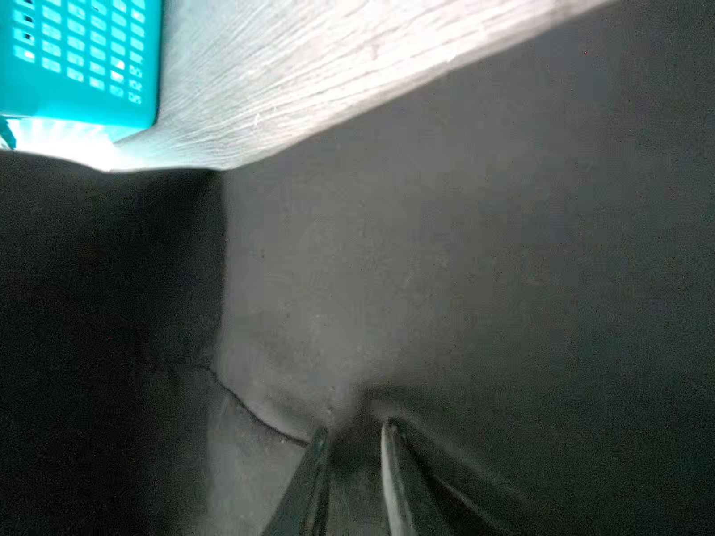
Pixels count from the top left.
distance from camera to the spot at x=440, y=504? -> Somewhere near 3.2 in.
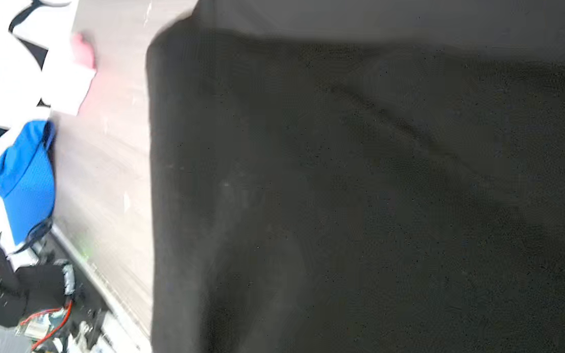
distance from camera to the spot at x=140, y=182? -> Somewhere near 15.4 in.
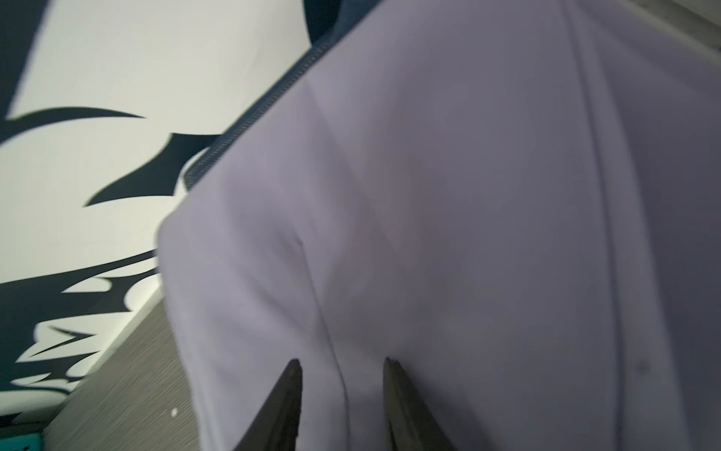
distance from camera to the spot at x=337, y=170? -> Somewhere near 4.1 in.
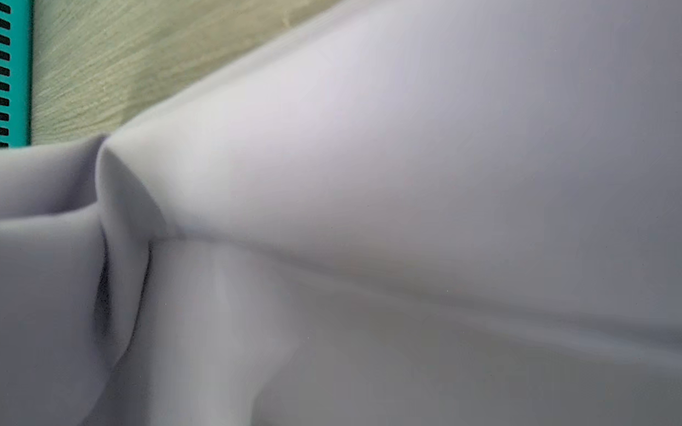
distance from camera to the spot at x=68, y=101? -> Somewhere near 8.1 in.
